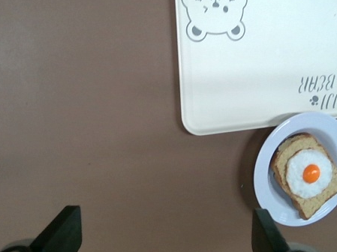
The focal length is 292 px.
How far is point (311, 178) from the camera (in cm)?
52.5
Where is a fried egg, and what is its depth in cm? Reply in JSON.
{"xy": [311, 174], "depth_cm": 52.3}
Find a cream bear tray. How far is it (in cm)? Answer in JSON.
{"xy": [273, 29], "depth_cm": 51.2}
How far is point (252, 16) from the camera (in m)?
0.496
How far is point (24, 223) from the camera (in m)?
0.442
